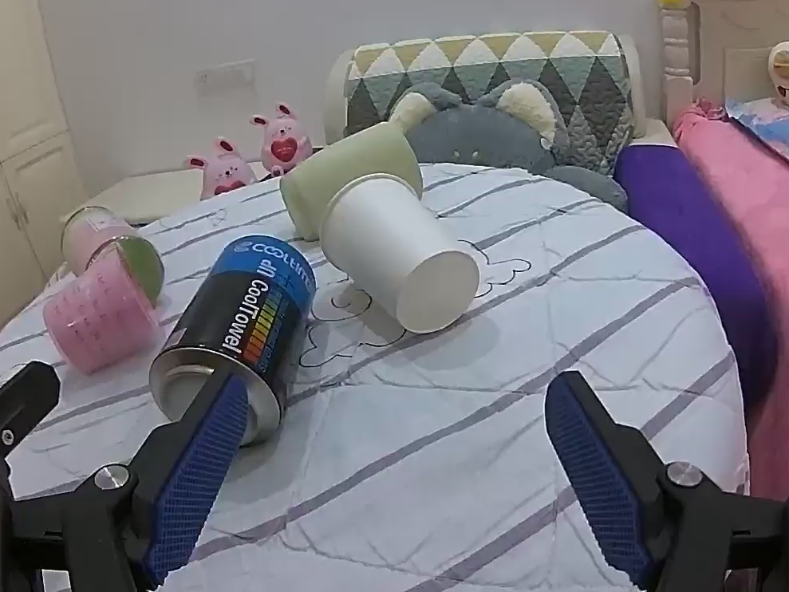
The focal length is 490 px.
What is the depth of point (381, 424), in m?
0.218
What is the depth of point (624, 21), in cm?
103.2
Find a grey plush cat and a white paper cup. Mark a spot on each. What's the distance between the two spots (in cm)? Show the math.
Grey plush cat: pixel (511, 128), depth ≈ 93.1 cm
White paper cup: pixel (378, 232), depth ≈ 27.6 cm
Difference across the image ≈ 33.3 cm
Depth difference = 93.1 - 27.6 = 65.5 cm
Distance = sqrt(difference across the image^2 + depth difference^2) = sqrt(33.3^2 + 65.5^2) = 73.5 cm
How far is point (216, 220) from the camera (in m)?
0.487
